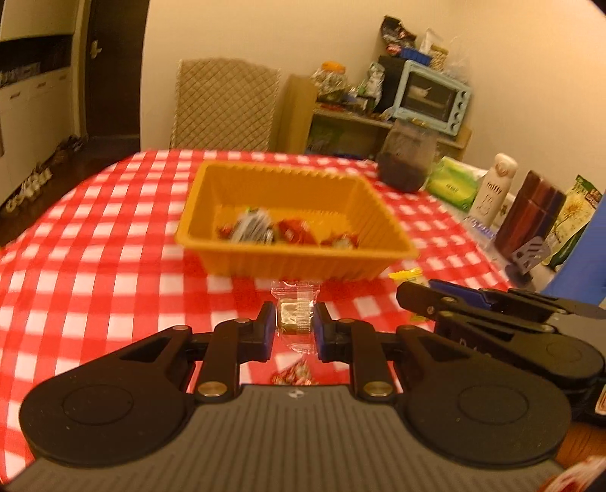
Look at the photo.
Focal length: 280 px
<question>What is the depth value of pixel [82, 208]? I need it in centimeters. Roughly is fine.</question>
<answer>Approx. 36 cm</answer>
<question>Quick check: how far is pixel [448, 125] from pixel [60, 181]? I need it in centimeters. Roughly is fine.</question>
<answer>Approx. 279 cm</answer>
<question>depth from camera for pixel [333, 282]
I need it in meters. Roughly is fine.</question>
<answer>Approx. 0.35 m</answer>
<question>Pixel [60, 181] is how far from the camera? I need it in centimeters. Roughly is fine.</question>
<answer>Approx. 170 cm</answer>
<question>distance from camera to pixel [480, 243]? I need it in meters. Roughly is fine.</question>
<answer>Approx. 0.50 m</answer>
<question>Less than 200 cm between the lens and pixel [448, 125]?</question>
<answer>Yes</answer>
